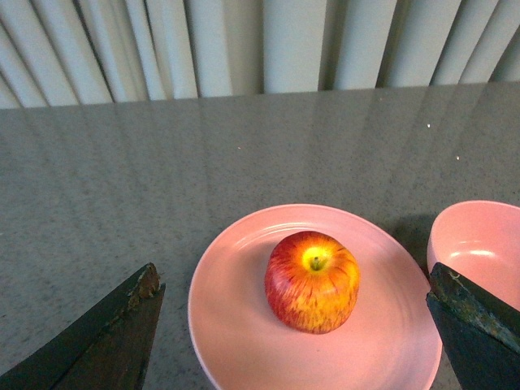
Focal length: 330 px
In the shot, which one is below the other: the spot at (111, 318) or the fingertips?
In the shot, the spot at (111, 318) is below the fingertips.
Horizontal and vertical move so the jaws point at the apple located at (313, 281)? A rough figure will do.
Adjust 3 cm to the right and 9 cm down.
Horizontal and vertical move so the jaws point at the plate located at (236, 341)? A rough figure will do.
Adjust 3 cm to the left and 15 cm down.
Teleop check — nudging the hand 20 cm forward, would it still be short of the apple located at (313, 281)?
nope
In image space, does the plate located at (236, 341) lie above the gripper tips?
Nope.
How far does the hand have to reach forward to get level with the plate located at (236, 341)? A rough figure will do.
8 cm.
